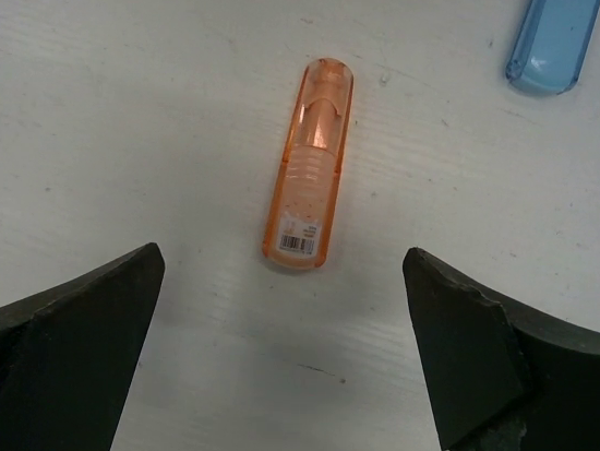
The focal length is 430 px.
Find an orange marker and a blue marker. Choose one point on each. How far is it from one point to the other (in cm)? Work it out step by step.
Orange marker: at (310, 166), depth: about 16.9 cm
Blue marker: at (562, 13), depth: about 16.5 cm
Gap in the image plane: about 11.5 cm
Depth gap = 16.9 - 16.5 = 0.4 cm
Straight-line distance = sqrt(gap in the image plane^2 + depth gap^2) = sqrt(11.5^2 + 0.4^2) = 11.5 cm
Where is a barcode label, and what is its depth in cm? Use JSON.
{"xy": [297, 242], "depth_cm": 17.0}
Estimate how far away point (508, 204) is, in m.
0.183
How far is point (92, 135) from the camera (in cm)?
18.1
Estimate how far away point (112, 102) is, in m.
0.180
